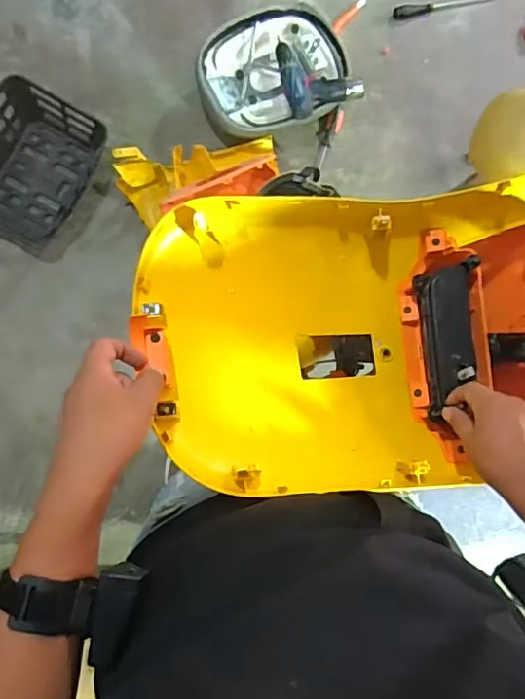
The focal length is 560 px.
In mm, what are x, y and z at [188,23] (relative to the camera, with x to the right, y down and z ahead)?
(-174, -780, 1455)

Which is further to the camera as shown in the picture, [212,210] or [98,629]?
[212,210]

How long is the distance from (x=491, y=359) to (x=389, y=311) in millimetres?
133

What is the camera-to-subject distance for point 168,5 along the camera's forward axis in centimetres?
146.0

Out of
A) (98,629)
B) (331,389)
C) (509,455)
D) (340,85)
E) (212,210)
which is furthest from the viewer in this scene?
(340,85)

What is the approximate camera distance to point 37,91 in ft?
4.503

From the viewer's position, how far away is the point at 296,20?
1420 mm

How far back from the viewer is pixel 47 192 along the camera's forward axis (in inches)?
57.41

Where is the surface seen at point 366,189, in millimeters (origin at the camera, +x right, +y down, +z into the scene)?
(274, -411, 1488)

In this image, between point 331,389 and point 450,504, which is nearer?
point 331,389

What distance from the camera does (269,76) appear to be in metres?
1.422

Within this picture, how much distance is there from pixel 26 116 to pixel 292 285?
1.074 m

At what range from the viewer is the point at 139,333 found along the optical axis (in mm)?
519

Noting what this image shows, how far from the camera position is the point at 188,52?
146.1 cm

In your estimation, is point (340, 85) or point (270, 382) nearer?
point (270, 382)

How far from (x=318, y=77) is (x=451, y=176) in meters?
0.433

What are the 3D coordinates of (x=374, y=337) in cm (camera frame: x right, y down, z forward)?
(13.4, -1.3, 66.1)

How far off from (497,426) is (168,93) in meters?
1.277

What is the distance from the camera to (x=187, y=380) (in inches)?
21.71

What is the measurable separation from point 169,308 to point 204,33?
114.8 centimetres

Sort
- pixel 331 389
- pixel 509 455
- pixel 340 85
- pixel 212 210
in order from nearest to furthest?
pixel 509 455, pixel 212 210, pixel 331 389, pixel 340 85

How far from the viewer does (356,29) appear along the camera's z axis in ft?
5.031

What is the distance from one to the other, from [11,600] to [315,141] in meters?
1.336
